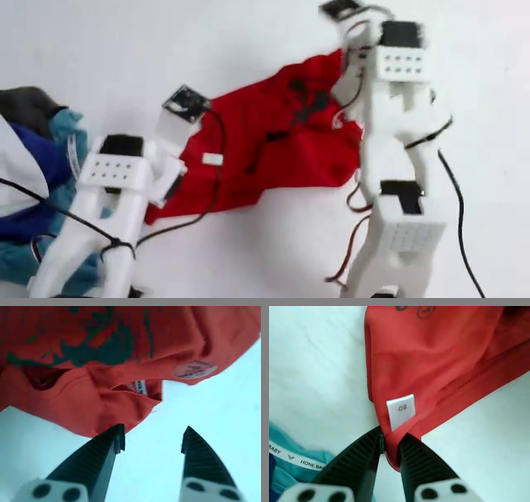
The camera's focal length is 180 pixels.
What's the straight distance from the teal shirt at [293, 459] over to the small white label at [401, 410] in centimetres?

12.2

how far away is the teal shirt at [293, 459] from the camera in this shot
In centimetres, please.

17.4

From where this photo was taken, how far away is the small white label at [401, 410] in centimetres?

12.7

I want to know how far point [349, 344] is from point [497, 491]. In centimetres, please.

19.0

I want to know how far point [298, 324] is from the camera. In centimetres, please.

14.7

Depth to point [277, 374], please. In centimetres, please.

15.9

Let me know the depth of point [440, 312]. In centimetres, please.

13.2

